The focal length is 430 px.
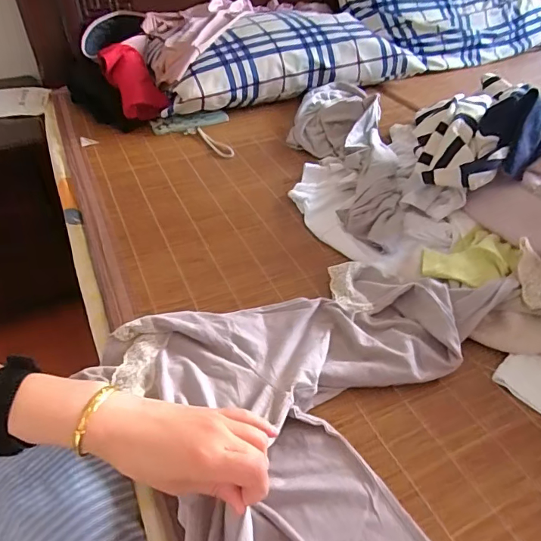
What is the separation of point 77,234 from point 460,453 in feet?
1.910

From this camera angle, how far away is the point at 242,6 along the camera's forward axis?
1108 millimetres

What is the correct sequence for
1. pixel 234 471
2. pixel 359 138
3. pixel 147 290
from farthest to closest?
pixel 359 138 > pixel 147 290 > pixel 234 471

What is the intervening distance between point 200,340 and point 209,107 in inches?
23.50

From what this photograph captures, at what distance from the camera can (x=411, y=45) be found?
114.9 centimetres

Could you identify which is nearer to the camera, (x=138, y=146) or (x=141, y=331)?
(x=141, y=331)

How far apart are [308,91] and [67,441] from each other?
0.892m

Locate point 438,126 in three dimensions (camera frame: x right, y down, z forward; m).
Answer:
(0.254, -0.218, 0.661)

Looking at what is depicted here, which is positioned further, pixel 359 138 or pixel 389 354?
pixel 359 138

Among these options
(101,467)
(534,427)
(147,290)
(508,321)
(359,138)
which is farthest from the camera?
(359,138)

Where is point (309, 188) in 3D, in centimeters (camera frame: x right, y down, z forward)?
(6.6, -13.8, 73.2)

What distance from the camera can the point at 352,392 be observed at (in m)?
0.463

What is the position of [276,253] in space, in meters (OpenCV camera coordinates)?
(0.008, -0.026, 0.628)

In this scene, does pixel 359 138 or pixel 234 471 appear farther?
pixel 359 138

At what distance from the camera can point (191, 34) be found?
3.116ft

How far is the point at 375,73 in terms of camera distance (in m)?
1.032

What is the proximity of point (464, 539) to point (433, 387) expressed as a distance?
144mm

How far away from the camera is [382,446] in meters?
0.425

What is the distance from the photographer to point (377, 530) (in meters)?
0.369

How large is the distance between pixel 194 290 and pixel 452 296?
0.323m

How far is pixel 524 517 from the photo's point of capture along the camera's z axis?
0.382m

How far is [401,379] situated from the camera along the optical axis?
457mm

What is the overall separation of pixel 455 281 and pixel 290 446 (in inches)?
11.38
